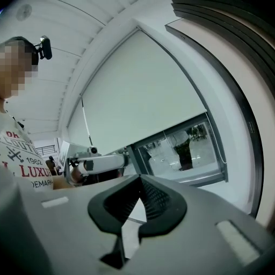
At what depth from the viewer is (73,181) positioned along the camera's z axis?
0.480 feet

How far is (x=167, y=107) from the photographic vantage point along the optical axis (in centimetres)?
67.4

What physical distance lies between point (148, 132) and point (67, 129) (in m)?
3.14

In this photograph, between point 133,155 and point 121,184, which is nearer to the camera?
point 121,184

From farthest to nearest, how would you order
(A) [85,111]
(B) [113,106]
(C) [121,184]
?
(A) [85,111] > (B) [113,106] > (C) [121,184]

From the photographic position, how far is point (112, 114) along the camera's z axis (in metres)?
1.03

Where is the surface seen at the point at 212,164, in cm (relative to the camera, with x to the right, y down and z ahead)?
(77.8, 29.1, 62.8)

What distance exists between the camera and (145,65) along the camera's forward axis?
698 millimetres

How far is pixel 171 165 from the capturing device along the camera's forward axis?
2.887 feet

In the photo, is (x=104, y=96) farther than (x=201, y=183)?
Yes

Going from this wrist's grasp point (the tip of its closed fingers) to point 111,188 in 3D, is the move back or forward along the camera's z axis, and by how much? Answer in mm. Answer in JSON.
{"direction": "back", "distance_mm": 42}

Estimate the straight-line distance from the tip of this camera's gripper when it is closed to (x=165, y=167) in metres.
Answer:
0.94

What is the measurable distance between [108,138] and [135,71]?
932 mm

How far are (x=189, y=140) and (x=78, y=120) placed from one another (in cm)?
223.9

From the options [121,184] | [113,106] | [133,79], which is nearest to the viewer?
[121,184]

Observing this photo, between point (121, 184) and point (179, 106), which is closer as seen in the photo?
point (121, 184)

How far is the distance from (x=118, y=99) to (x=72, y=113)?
1.94 meters

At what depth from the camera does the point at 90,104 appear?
4.310 feet

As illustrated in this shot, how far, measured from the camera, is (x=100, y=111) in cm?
115.7

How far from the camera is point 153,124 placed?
0.76 m

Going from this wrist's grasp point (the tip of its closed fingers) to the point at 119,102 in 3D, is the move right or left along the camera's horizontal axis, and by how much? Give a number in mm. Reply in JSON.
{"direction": "left", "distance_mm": 221}

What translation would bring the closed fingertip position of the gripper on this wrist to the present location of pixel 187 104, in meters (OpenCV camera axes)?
(0.423, -0.333, 0.474)

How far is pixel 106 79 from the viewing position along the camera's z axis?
1014 mm

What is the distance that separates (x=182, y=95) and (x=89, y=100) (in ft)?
4.95

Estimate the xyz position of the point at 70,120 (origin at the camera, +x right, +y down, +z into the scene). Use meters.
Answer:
(-2.162, -0.549, 2.151)

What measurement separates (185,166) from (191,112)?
1.966 feet

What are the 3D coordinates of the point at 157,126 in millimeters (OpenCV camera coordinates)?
(190, -109, 747)
